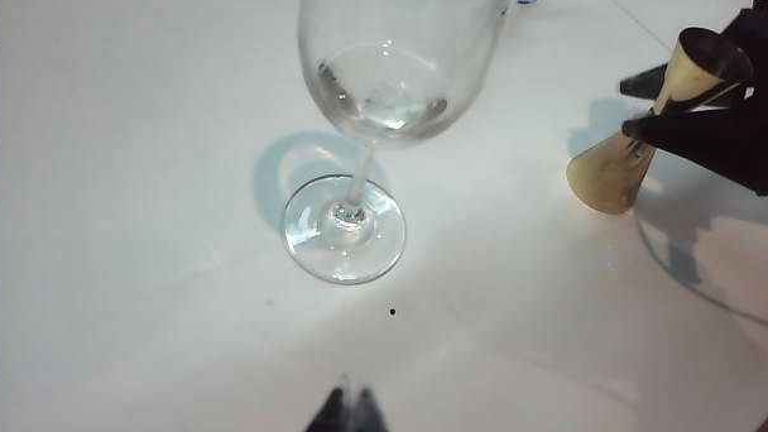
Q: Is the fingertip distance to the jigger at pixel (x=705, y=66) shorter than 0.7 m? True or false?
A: true
